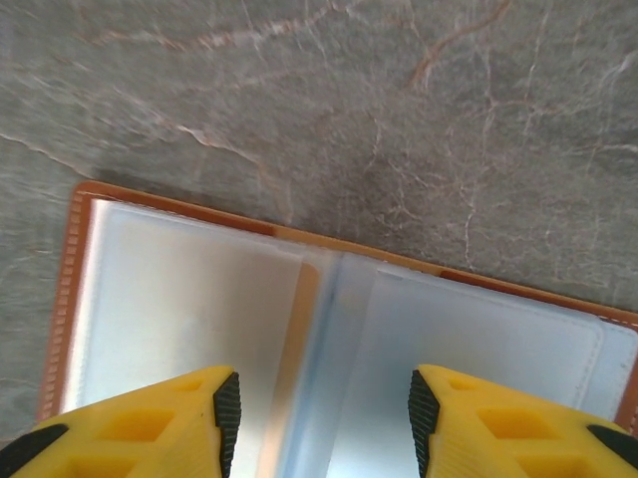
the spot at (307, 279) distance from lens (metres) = 0.11
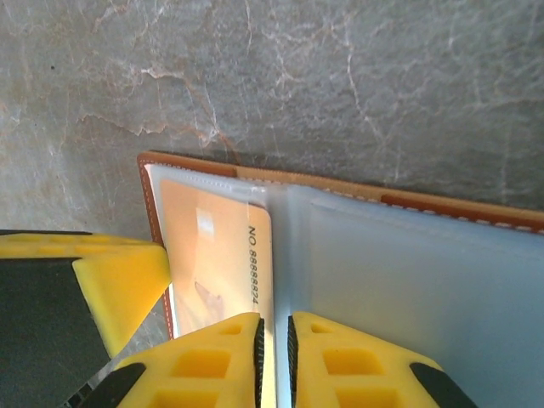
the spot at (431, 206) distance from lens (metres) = 0.07
